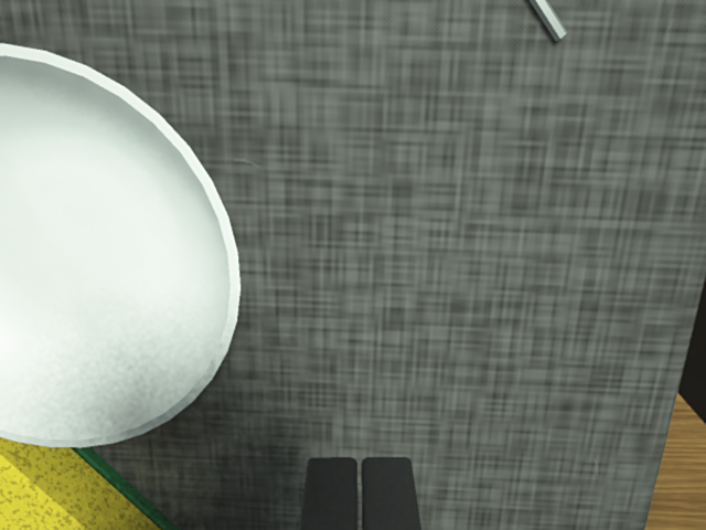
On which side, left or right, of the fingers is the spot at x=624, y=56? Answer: I'd say right.
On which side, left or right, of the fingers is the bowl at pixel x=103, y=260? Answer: I'd say left.
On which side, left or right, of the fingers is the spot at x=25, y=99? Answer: I'd say left.
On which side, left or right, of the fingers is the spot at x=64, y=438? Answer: I'd say left.
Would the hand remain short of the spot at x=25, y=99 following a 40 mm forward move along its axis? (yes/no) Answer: yes
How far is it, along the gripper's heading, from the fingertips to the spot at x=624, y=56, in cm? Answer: 8.9 cm more.
